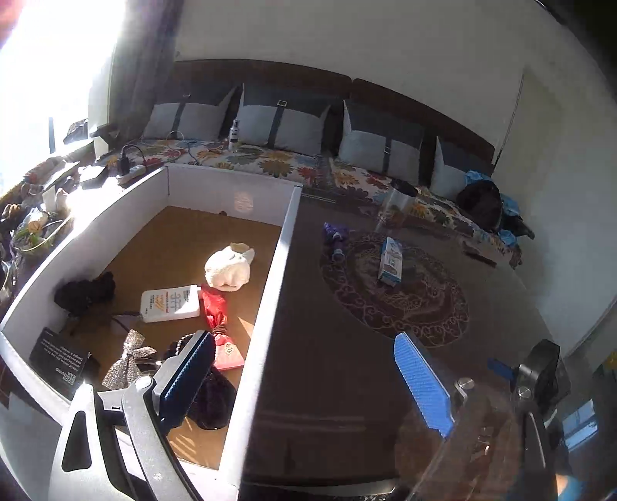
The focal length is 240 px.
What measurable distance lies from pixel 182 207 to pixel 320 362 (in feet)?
1.444

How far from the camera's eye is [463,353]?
13.46 inches

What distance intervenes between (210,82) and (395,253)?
1551 millimetres

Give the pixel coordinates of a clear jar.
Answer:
[399, 202]

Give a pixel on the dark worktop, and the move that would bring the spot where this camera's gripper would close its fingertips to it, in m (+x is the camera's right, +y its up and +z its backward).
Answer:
(328, 385), offset (0.033, -0.112, -0.138)

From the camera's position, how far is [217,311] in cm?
28.9

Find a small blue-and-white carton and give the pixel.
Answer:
(390, 262)

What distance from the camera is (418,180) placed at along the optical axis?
4.663 feet

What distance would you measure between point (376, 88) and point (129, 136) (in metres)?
1.676

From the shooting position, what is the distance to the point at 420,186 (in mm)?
1388

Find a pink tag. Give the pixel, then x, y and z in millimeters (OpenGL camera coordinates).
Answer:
(228, 356), at (-87, -104, -257)

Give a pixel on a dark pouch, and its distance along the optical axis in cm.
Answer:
[216, 401], 18.8 cm

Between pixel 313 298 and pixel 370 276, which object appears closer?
pixel 313 298

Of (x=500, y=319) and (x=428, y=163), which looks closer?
(x=500, y=319)

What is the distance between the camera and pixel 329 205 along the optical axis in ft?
2.133

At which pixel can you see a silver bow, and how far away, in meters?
(128, 358), 0.182 meters

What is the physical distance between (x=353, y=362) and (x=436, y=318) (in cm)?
21.4

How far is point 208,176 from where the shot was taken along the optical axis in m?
0.442

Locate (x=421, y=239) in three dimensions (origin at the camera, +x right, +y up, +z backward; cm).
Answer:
(35.0, 8.1, -63.2)

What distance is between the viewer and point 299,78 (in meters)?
1.161

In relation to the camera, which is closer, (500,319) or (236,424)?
(236,424)

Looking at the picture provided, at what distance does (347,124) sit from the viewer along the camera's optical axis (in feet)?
4.038

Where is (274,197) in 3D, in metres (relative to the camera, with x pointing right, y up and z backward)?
(-0.055, 0.141, -0.463)
